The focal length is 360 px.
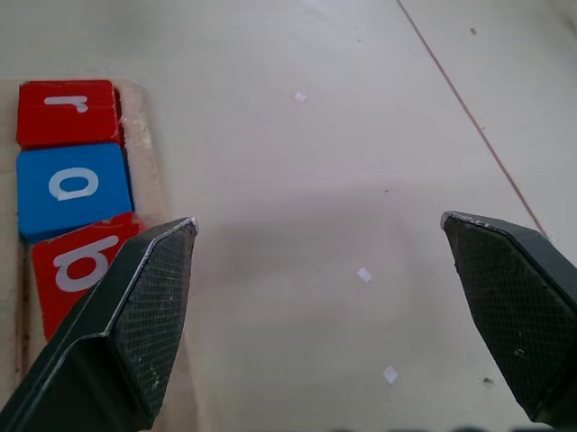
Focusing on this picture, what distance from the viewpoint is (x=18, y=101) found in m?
0.127

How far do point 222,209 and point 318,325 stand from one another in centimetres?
5.3

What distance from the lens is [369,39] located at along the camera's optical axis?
8.15 inches

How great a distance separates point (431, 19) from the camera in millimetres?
234

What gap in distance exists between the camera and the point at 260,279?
0.119m

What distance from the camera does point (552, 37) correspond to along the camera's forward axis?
0.851ft

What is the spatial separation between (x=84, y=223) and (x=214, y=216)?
4.2 centimetres

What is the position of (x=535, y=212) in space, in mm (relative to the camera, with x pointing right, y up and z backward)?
(118, 1, -163)

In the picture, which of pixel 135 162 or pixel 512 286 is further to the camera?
pixel 135 162

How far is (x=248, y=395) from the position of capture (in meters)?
0.102

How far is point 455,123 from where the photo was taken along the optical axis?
0.184 m

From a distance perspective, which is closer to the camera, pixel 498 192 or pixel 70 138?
pixel 70 138

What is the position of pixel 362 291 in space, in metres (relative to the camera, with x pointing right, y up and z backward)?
(0.028, -0.027, -0.124)

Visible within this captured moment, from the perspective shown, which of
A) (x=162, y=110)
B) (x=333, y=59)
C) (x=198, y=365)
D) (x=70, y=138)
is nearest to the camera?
(x=198, y=365)

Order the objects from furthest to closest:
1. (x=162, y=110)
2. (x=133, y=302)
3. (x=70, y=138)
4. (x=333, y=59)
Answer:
(x=333, y=59)
(x=162, y=110)
(x=70, y=138)
(x=133, y=302)

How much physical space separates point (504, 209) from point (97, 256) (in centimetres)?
16.5

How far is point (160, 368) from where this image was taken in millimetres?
71

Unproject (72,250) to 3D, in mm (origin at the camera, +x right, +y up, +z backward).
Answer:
(-62, -10, -103)

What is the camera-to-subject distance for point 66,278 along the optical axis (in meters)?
0.098

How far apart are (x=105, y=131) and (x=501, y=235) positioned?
0.129 m

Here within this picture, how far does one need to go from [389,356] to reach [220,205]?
0.255ft

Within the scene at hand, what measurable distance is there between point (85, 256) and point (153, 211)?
0.090 feet

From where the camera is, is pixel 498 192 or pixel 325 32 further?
pixel 325 32
